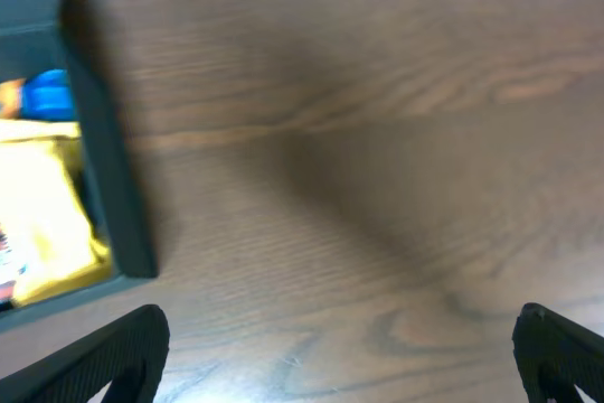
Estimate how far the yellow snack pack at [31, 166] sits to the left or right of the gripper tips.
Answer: Estimate: 19.2 centimeters left.
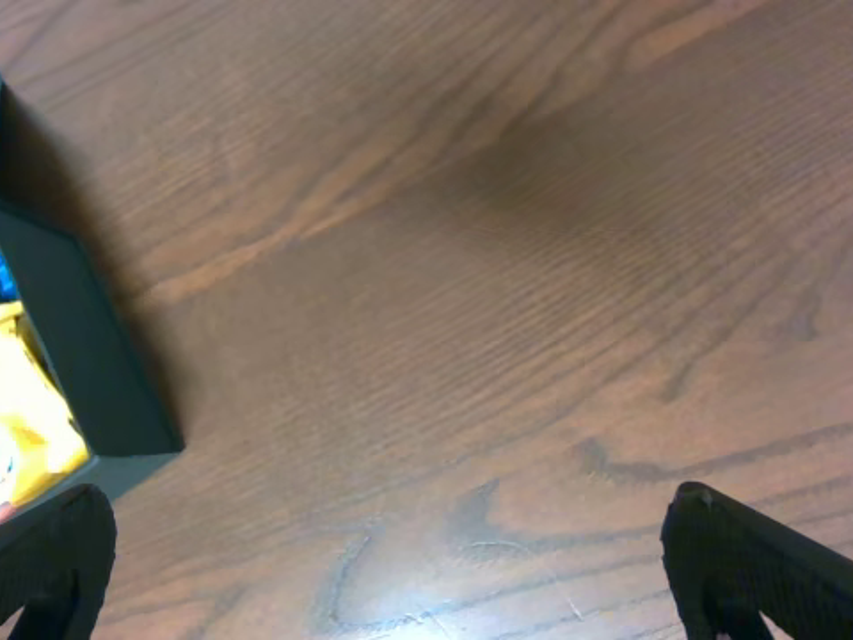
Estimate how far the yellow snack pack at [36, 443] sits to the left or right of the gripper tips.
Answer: Estimate: 18.6 centimeters left.
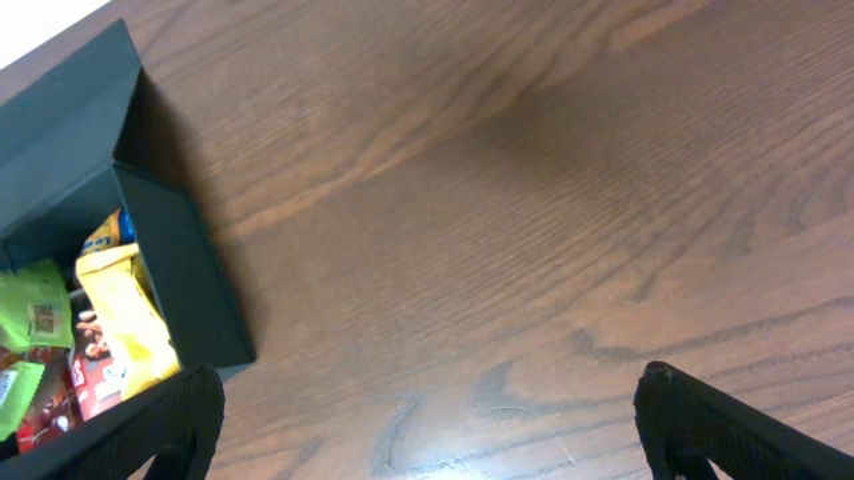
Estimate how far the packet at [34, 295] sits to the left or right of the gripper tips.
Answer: Estimate: 30.0 centimeters left.
